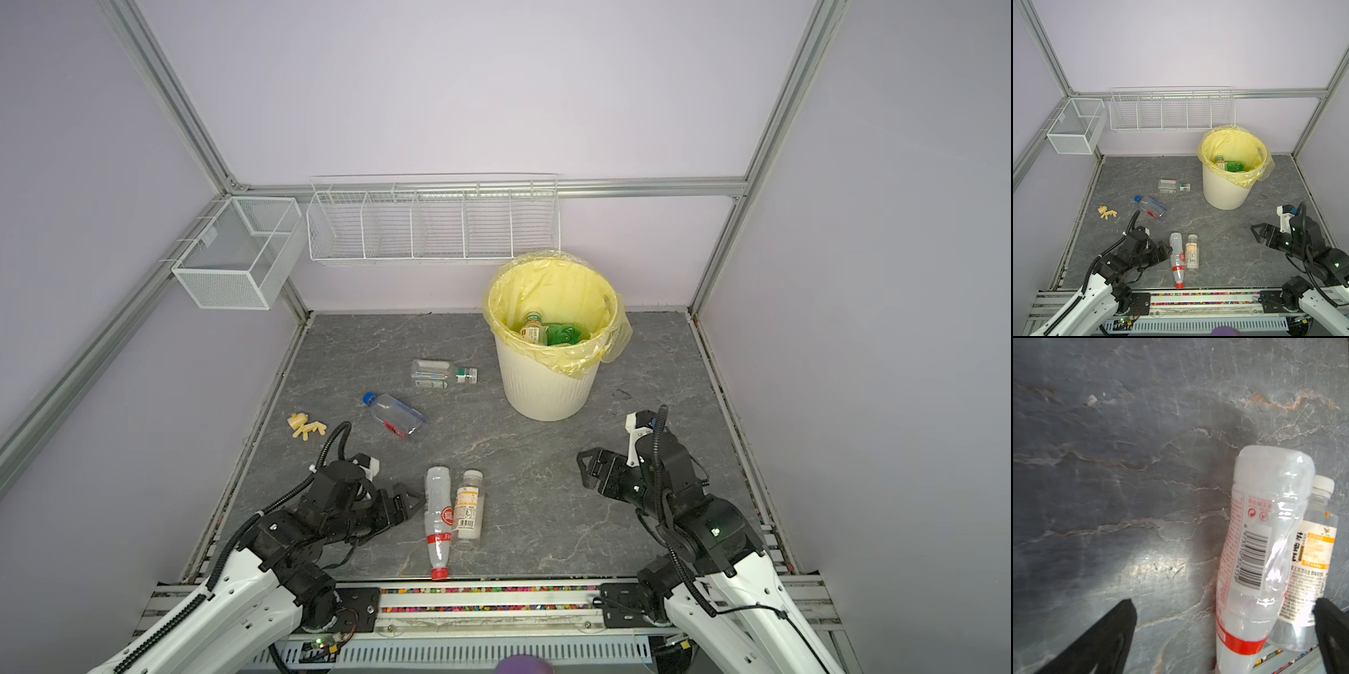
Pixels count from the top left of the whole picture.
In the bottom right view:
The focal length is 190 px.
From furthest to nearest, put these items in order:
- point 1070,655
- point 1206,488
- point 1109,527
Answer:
point 1206,488 → point 1109,527 → point 1070,655

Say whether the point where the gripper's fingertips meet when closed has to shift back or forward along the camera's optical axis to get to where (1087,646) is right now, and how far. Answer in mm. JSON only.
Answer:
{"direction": "back", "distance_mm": 19}

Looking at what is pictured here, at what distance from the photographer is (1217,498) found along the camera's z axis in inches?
6.25

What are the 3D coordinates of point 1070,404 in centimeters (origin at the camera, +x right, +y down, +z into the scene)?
(-5.6, -5.0, 11.4)

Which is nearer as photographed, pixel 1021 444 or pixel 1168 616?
pixel 1021 444

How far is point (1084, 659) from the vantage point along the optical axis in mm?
72

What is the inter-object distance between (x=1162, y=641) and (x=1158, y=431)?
0.485ft

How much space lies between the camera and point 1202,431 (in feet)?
0.476

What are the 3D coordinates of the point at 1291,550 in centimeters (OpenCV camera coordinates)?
(7.8, 3.0, 12.1)

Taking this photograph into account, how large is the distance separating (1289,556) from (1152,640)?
0.389ft

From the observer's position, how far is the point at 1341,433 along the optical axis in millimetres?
231

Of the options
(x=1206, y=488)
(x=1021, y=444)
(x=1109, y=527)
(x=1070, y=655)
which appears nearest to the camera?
(x=1070, y=655)

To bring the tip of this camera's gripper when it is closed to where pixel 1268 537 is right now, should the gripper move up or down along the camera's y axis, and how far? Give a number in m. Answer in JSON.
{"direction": "up", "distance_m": 0.031}

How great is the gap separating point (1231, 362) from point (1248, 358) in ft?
0.066

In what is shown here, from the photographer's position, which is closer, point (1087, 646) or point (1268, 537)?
point (1087, 646)

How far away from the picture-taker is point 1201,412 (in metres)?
0.143

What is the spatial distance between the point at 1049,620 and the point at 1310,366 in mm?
305

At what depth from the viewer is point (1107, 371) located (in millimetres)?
117

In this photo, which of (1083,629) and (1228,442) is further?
(1228,442)

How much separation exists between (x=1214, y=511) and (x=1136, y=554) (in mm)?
67

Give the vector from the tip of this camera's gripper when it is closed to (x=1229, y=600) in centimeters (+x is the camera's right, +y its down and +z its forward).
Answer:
(1.7, 1.5, 4.2)

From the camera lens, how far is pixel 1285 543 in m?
0.115

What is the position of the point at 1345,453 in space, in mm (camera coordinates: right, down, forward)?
(251, -76, 243)

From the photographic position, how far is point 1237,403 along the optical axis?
0.154 meters

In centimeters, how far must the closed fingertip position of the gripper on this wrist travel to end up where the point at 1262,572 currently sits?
4.5

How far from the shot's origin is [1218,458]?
15.4cm
